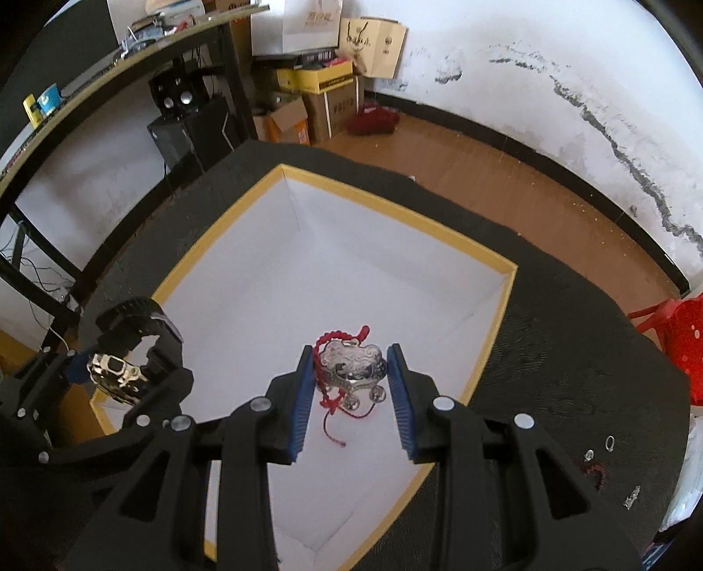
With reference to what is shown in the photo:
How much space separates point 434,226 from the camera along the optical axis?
20.7 cm

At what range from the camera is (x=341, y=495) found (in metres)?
0.200

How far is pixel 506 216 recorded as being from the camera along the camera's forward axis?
0.970 m

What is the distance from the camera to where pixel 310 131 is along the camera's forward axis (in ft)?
3.712

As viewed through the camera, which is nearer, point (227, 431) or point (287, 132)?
point (227, 431)

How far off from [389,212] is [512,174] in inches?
49.50

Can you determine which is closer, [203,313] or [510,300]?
[203,313]

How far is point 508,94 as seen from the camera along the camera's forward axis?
894 millimetres

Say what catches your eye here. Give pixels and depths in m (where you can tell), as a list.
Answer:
- red cord [331,408]
- ring [610,442]
- box [382,202]: 0.220 m
- watch [117,371]
- silver lock pendant [352,369]: 0.116 m
- red stool [677,343]

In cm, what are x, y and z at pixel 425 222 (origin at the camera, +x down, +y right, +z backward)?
(-5.3, 5.8, -21.0)

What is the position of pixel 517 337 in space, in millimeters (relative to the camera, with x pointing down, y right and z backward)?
(57, 190, -267)

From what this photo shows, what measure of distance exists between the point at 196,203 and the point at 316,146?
976mm

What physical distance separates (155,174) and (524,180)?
181.6 cm

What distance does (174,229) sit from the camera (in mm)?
366

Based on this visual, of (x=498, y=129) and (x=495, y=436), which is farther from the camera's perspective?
(x=498, y=129)

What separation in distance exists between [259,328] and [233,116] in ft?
3.122

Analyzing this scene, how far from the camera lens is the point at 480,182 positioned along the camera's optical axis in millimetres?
1064

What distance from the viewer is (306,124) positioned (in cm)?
105.9
